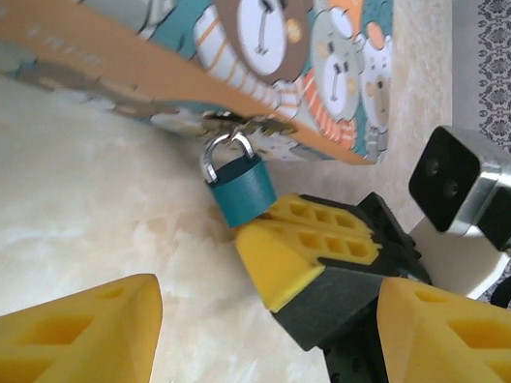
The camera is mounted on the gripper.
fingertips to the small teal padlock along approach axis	0.06m
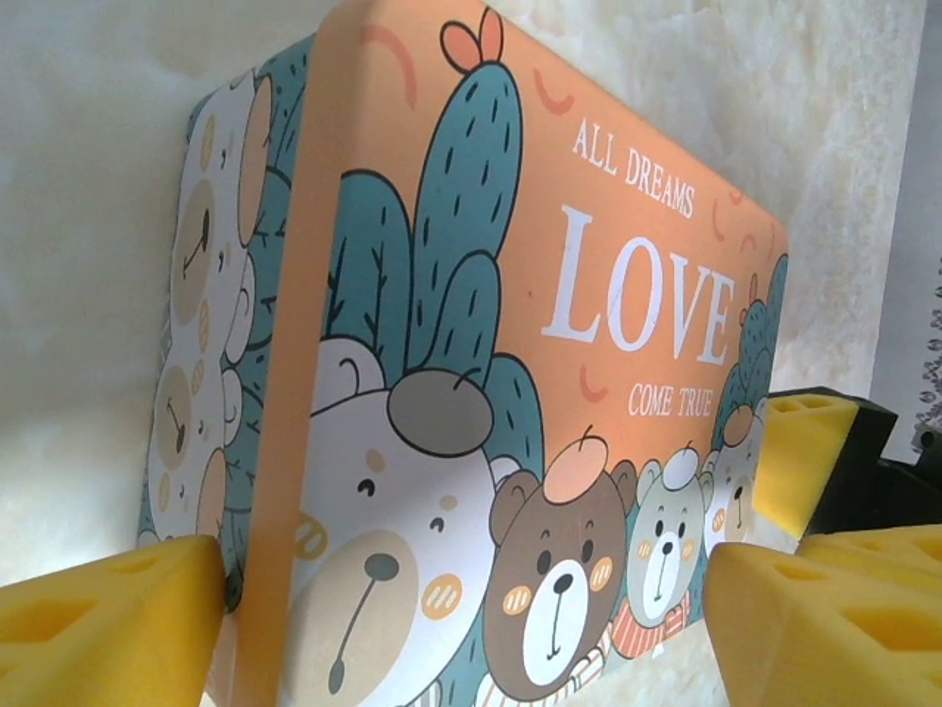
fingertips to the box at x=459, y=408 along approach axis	0.01m
